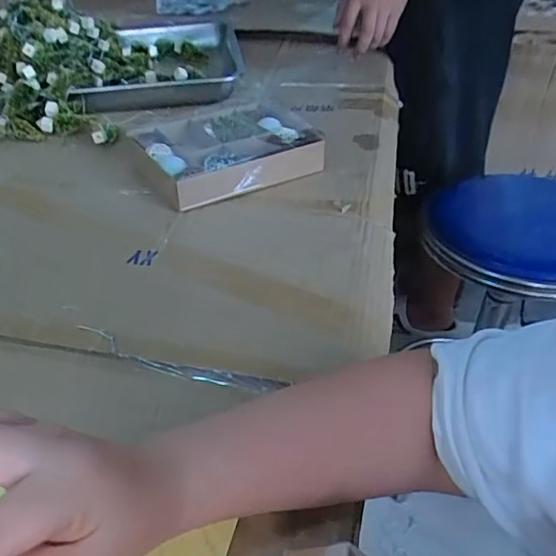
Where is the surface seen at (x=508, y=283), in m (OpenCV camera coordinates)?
(0.323, 0.010, 0.791)

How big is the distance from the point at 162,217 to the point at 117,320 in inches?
6.36

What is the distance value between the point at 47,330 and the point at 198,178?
247 mm

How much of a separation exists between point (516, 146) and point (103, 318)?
127.6 centimetres

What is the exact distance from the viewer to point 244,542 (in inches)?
12.48

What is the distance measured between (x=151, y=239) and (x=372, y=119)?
0.420 metres

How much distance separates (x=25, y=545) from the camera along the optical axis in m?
0.192

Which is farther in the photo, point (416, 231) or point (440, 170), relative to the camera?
point (416, 231)

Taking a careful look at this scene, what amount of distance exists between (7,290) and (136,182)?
0.807 ft

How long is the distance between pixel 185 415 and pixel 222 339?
0.080 metres

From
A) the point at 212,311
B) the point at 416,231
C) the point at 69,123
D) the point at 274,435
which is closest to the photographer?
the point at 274,435

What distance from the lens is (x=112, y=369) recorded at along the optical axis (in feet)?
1.409

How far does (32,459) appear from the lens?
0.205 meters

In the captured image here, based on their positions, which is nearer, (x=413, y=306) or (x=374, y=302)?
(x=374, y=302)

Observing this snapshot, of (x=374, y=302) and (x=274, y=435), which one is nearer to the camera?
(x=274, y=435)

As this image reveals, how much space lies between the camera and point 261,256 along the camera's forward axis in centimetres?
55.4

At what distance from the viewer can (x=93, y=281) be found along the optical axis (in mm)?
522

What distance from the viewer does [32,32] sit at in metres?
0.858

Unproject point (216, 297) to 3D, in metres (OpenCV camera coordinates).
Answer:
(-0.058, 0.019, 0.496)

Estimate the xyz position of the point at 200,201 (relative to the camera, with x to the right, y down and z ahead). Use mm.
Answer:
(-92, -88, 626)

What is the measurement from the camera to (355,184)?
684 millimetres

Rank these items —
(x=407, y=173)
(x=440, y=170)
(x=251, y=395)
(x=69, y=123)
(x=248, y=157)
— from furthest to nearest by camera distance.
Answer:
(x=440, y=170)
(x=407, y=173)
(x=69, y=123)
(x=248, y=157)
(x=251, y=395)

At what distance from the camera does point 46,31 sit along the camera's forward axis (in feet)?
2.817
